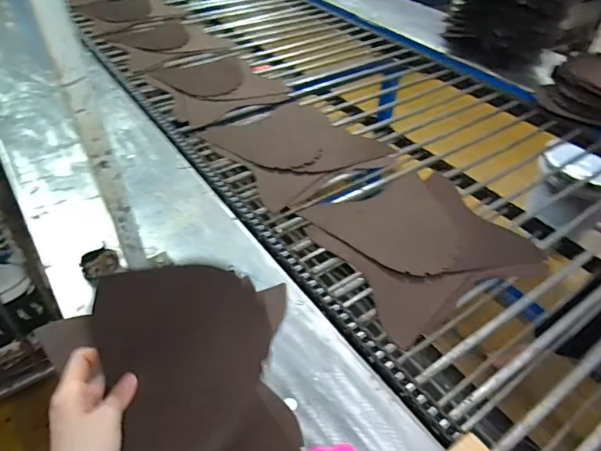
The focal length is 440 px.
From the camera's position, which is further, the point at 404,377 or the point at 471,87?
the point at 471,87

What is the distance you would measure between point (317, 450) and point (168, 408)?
166mm

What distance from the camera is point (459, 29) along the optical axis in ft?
4.391

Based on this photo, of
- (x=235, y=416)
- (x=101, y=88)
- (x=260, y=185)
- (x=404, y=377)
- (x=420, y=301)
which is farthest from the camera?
(x=101, y=88)

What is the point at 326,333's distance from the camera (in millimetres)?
586

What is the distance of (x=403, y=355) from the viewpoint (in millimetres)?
598

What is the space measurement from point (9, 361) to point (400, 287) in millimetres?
949

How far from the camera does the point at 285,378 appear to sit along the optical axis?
1.791 ft

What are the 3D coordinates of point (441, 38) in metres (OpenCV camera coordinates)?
(0.439, -0.579, 1.368)

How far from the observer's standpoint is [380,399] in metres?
0.531

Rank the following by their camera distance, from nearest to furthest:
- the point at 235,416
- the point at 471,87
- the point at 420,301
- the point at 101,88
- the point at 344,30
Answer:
1. the point at 235,416
2. the point at 420,301
3. the point at 101,88
4. the point at 471,87
5. the point at 344,30

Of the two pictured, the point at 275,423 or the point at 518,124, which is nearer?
the point at 275,423

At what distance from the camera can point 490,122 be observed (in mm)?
1120

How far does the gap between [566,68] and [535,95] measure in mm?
102

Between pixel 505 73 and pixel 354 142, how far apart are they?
1.856 feet

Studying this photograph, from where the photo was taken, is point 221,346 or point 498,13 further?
point 498,13

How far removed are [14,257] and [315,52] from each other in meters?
0.999

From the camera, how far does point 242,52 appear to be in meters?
1.288

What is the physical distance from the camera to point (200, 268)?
517mm

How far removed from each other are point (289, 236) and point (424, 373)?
311 mm

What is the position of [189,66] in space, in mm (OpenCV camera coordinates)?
(-300, -431, 1192)

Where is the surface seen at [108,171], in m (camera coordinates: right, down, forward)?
(-0.234, -0.066, 0.538)

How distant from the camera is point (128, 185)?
82.2 cm
